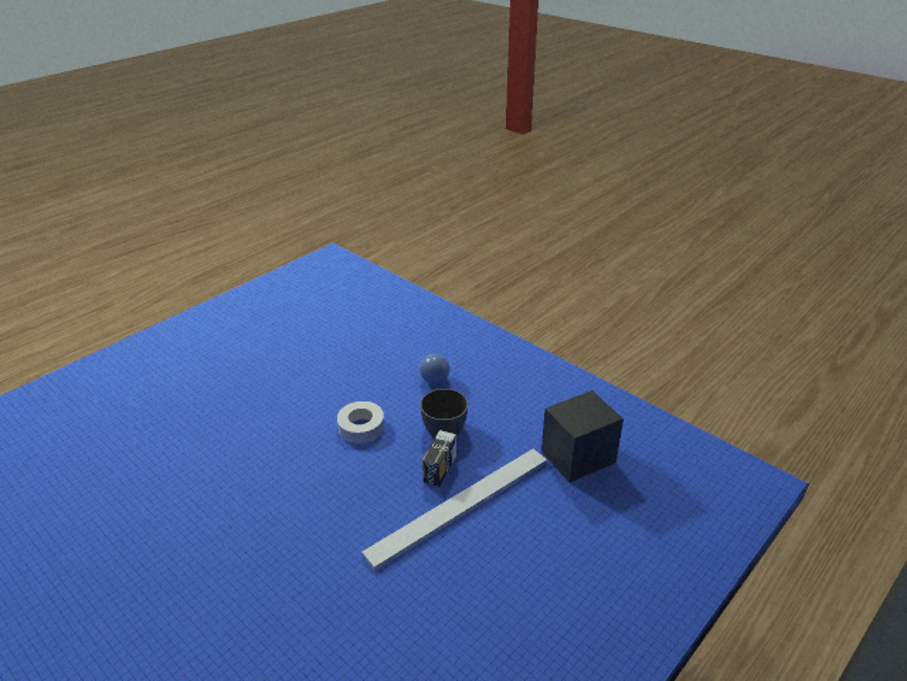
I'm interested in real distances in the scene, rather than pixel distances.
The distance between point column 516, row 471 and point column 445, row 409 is 139mm.
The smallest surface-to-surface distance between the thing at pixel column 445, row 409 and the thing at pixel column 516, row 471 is 76mm.
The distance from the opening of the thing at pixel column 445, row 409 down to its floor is 36mm.
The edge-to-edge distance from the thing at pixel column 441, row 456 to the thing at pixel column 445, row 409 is 12mm.
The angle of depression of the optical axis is 36 degrees.
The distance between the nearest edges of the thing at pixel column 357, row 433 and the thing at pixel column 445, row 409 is 50mm.
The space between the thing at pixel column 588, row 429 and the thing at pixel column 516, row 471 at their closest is 6mm.
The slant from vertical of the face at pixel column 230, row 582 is 90 degrees.
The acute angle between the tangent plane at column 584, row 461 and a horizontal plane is 90 degrees.
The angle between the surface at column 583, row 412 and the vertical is 90 degrees.
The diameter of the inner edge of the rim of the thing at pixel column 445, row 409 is 58mm.
